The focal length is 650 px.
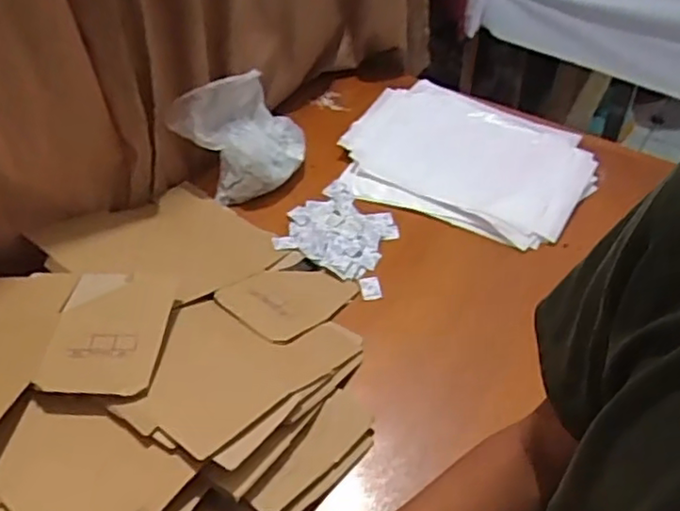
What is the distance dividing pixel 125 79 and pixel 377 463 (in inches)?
25.26

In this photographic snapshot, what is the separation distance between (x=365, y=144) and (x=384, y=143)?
1.43 inches

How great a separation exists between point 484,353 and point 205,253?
0.443 metres

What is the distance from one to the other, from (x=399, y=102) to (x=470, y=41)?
444 millimetres

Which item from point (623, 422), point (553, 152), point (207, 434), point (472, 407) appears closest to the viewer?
point (623, 422)

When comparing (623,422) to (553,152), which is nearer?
(623,422)

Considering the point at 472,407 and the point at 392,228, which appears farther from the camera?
the point at 392,228

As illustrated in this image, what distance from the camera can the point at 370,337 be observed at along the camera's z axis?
0.937 m

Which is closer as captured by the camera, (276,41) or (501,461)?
(501,461)

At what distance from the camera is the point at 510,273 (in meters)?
1.034

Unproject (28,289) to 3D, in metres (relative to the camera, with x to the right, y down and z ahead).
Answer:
(-0.412, 0.046, 0.856)

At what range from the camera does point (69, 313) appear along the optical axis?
809 millimetres

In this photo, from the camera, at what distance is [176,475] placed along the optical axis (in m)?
0.695

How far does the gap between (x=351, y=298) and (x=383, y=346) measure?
0.096m

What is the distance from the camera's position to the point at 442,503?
49.6 cm

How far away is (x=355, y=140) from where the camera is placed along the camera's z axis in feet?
3.951

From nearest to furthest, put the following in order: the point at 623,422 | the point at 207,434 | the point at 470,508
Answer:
the point at 623,422, the point at 470,508, the point at 207,434

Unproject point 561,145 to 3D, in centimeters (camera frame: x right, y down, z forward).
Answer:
(41.3, -20.4, 120.4)

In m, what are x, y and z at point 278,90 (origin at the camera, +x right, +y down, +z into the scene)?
(-0.134, -0.356, 1.400)

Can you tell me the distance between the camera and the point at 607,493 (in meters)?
0.302

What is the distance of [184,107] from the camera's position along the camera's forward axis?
1.060 meters

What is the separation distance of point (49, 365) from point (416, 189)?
0.655m

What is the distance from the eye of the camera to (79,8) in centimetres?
81.9
